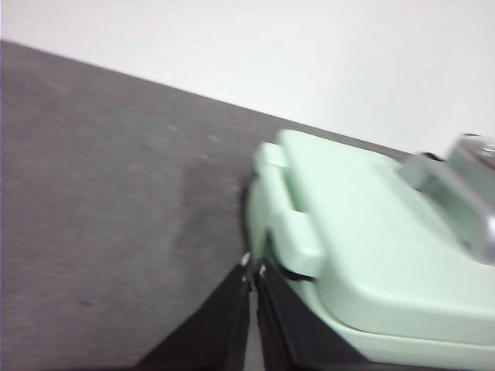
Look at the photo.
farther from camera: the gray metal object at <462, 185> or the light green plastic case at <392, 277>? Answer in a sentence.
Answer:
In terms of distance to the camera, between the gray metal object at <462, 185> and the light green plastic case at <392, 277> the larger belongs to the gray metal object.
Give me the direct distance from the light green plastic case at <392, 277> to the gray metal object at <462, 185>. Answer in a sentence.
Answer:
The actual distance between the light green plastic case at <392, 277> and the gray metal object at <462, 185> is close to 5.7 inches.
